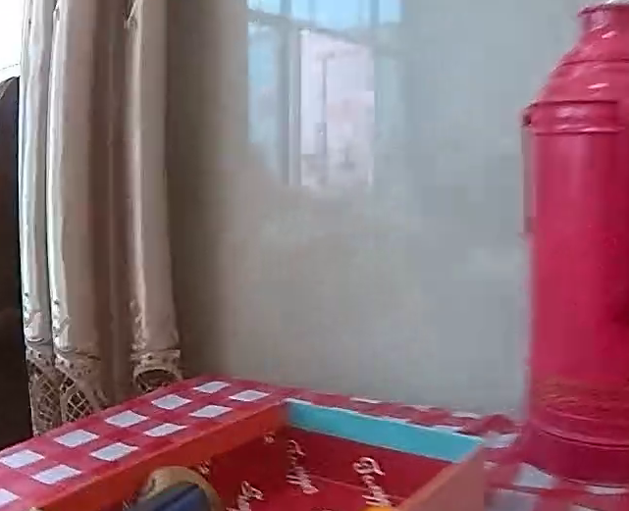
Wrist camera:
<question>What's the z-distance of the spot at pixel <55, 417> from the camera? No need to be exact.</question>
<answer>84cm.</answer>
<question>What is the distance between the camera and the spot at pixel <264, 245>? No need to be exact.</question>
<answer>85cm.</answer>
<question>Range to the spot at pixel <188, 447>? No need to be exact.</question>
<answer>46cm.</answer>
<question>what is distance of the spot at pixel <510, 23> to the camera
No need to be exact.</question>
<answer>66cm.</answer>
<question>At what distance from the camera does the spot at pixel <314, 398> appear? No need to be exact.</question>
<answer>74cm.</answer>
